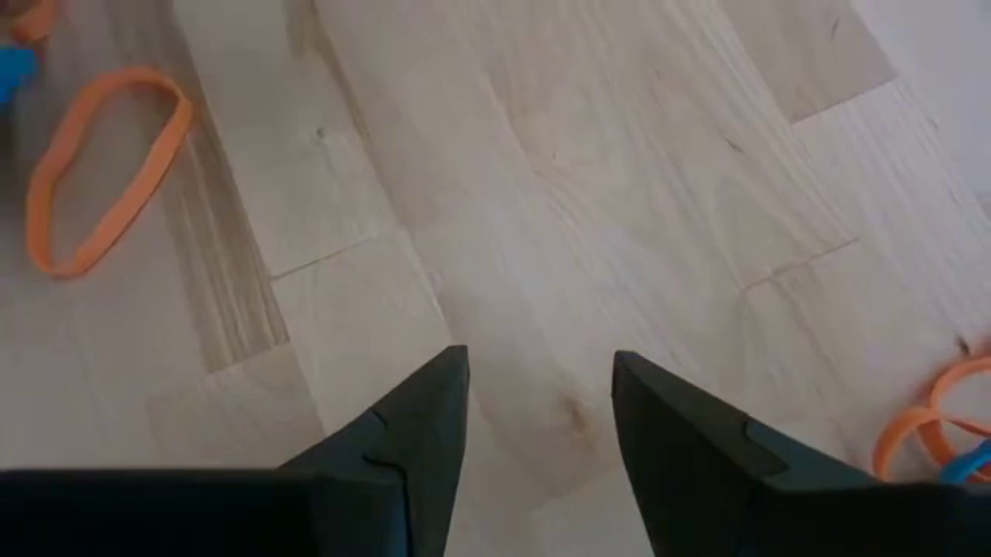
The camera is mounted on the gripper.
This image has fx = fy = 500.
Input: my fingertips and the orange strip near (x=115, y=82), less than 20 in apart? Format: JSON
Output: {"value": true}
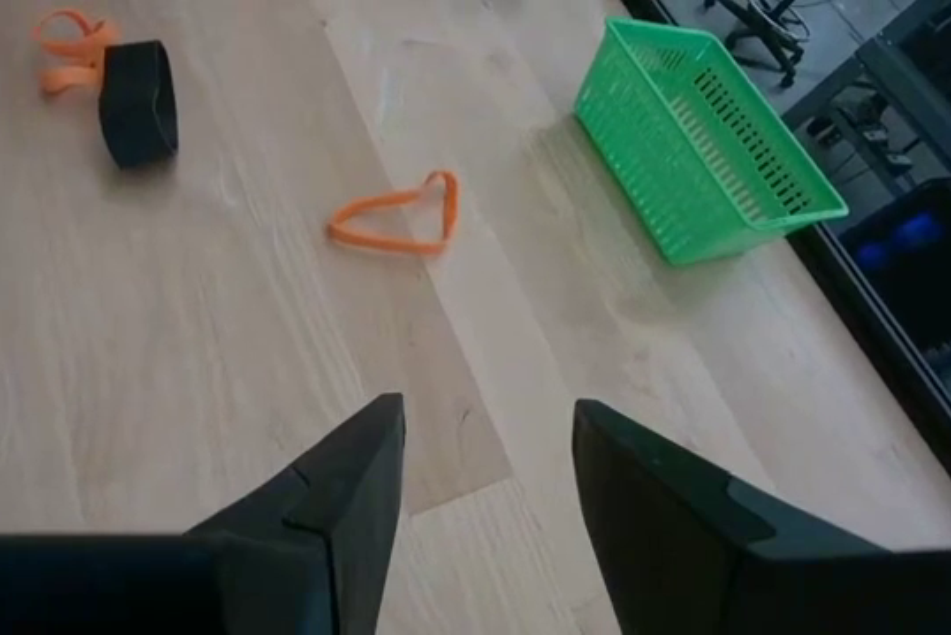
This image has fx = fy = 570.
Input: my fingertips and the orange strip near (x=368, y=204), less than 10 in apart? Format: JSON
Output: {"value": true}
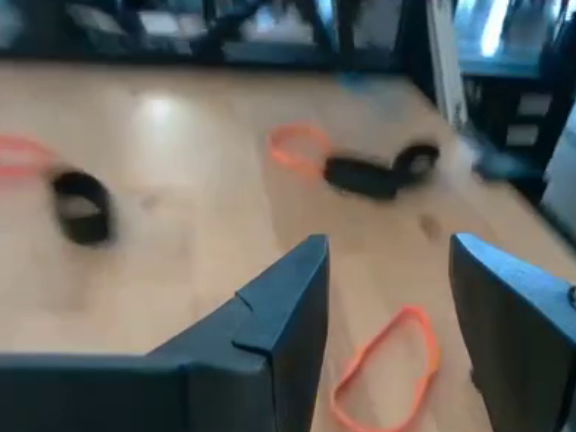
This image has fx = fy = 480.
Input: my fingertips and the orange strip near (x=412, y=313), less than 3 in apart? Format: JSON
Output: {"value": false}
